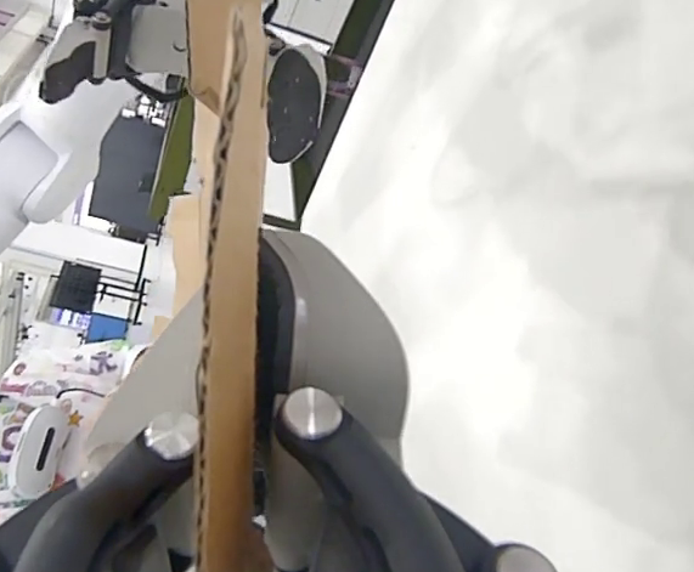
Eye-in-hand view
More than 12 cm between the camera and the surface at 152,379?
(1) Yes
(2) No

(2)

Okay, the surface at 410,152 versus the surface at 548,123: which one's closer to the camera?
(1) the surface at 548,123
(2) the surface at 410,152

(1)

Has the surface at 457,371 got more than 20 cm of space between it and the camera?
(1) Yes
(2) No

(1)

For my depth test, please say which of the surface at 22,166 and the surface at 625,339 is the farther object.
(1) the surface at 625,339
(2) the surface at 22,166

(2)

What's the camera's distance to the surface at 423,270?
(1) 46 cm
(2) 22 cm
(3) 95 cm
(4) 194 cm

(1)

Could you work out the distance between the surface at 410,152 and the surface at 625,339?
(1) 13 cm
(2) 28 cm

(2)

